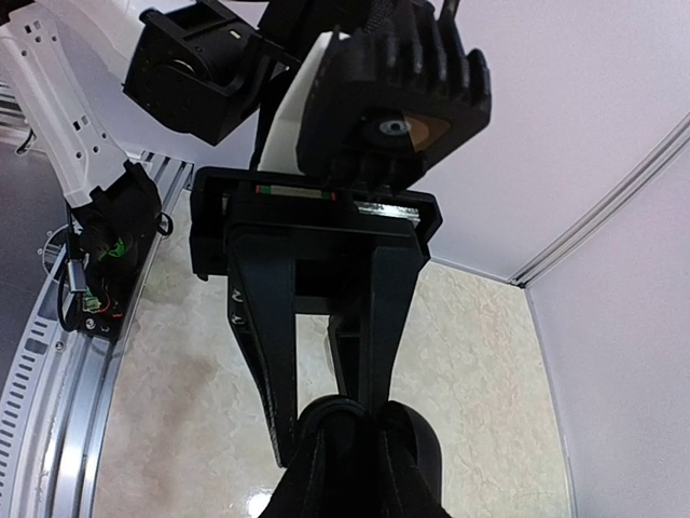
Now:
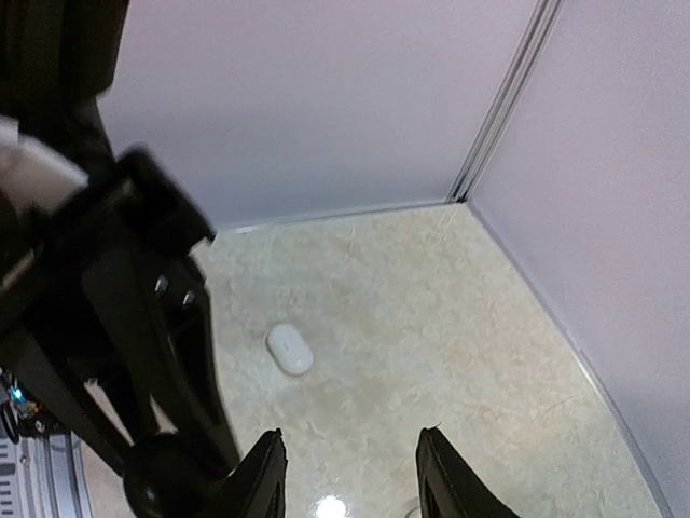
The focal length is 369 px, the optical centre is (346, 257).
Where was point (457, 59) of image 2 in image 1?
[575, 167]
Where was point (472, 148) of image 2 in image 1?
[551, 245]
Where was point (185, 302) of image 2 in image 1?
moved
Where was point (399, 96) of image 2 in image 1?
[515, 178]
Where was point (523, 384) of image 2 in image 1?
[513, 464]
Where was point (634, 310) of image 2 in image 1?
[629, 440]
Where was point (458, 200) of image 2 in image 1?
[519, 284]
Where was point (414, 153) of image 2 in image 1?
[503, 230]
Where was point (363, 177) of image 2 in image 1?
[453, 232]
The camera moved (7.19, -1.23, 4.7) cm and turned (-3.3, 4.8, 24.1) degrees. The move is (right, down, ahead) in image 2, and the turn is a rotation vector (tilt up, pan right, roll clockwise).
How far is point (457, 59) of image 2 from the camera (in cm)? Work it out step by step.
In image 1: (575, 167)
Lens distortion: too large to triangulate
Estimated depth ≈ 51.3 cm
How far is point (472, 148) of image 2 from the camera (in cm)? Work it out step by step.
In image 1: (551, 245)
Lens distortion: too large to triangulate
Estimated depth ≈ 69.2 cm
